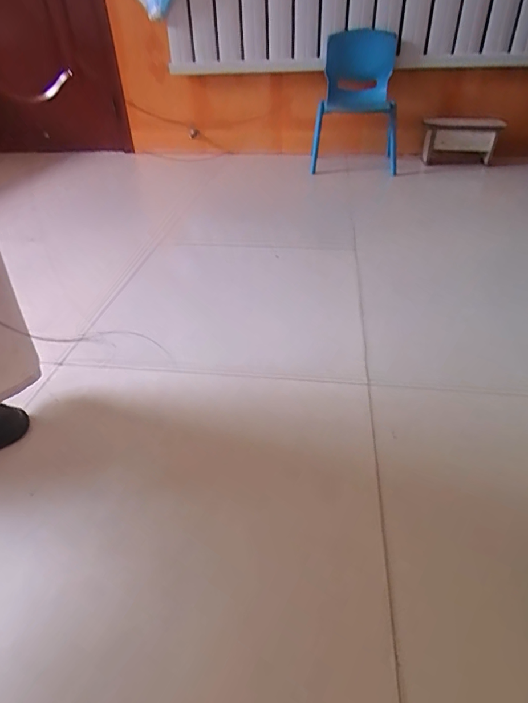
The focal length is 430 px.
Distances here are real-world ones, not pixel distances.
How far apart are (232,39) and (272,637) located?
188.8 centimetres

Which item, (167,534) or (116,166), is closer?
(167,534)

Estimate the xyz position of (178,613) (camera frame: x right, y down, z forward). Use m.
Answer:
(-0.098, 0.301, 0.492)

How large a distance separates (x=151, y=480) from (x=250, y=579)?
202 millimetres

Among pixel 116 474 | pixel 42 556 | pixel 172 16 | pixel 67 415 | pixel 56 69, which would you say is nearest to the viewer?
pixel 42 556

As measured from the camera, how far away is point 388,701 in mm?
428

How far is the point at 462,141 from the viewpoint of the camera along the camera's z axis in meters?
1.798

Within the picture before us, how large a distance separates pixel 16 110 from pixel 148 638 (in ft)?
7.388

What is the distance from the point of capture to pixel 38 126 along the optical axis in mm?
1979

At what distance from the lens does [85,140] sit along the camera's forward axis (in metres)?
1.994

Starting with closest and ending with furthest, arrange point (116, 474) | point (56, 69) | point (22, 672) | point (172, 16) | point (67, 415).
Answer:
point (22, 672)
point (116, 474)
point (67, 415)
point (172, 16)
point (56, 69)

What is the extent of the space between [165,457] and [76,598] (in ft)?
0.708

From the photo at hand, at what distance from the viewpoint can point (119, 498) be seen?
0.606 meters

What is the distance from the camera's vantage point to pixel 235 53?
166.5 cm

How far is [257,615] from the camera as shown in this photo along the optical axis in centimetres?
49.4

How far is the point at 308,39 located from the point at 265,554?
1.704 m

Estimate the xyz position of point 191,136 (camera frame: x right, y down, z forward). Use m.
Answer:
(-0.332, -0.982, 1.954)

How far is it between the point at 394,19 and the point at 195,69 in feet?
2.641

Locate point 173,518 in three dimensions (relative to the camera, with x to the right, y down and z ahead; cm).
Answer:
(-12.3, 22.7, 58.2)

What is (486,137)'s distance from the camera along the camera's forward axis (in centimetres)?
169.5

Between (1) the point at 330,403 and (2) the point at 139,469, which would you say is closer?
(2) the point at 139,469

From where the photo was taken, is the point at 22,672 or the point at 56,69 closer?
the point at 22,672

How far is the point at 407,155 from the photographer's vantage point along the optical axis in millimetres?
1805
